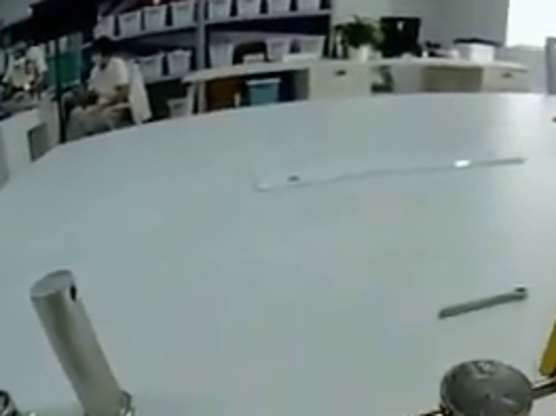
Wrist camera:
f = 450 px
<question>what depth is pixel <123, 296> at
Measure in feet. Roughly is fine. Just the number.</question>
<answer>1</answer>
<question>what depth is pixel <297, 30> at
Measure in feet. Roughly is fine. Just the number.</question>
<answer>16</answer>
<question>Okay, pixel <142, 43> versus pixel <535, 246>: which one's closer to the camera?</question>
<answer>pixel <535, 246></answer>
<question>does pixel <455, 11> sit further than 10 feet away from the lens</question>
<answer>Yes</answer>
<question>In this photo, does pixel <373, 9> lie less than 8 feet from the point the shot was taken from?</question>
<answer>No</answer>
